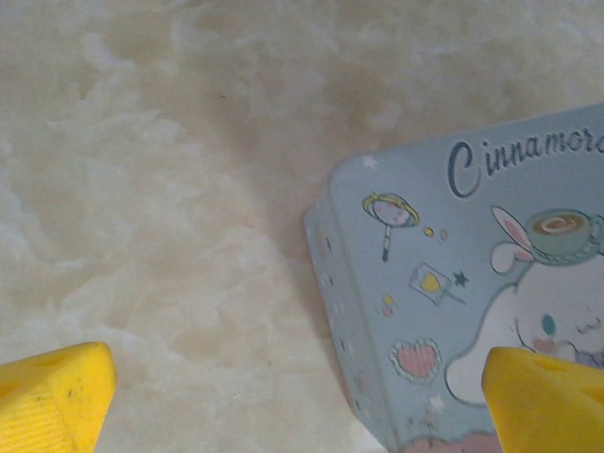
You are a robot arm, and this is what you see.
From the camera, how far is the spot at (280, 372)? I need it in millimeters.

Roughly 196 mm.

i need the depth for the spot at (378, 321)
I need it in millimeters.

Roughly 132 mm.

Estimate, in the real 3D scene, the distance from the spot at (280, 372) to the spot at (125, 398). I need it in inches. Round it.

Roughly 3 in.

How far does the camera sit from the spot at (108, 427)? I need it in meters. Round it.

Roughly 0.18 m.

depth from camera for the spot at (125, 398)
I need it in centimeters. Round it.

Roughly 18 cm.

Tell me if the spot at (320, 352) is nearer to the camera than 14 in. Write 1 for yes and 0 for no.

1

